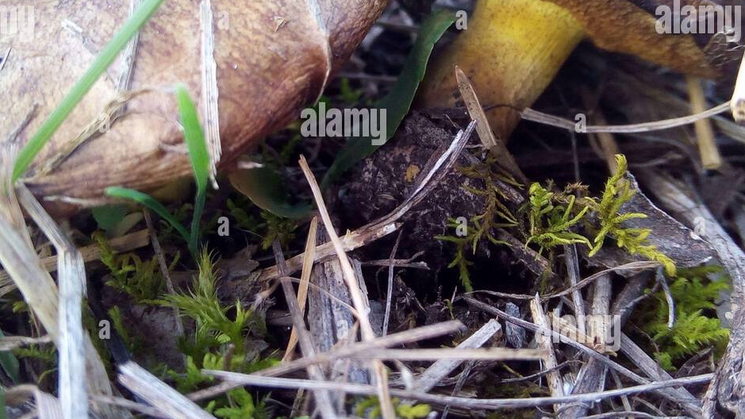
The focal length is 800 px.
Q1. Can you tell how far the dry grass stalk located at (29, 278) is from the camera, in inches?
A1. 4.1 inches.

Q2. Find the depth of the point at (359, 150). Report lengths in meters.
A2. 0.139 meters.

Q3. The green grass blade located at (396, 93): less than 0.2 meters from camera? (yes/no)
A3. Yes.

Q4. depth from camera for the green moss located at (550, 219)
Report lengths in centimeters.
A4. 13.3 centimeters.

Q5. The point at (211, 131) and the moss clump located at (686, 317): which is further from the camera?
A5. The moss clump located at (686, 317).

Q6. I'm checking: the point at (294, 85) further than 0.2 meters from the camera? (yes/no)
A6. No.

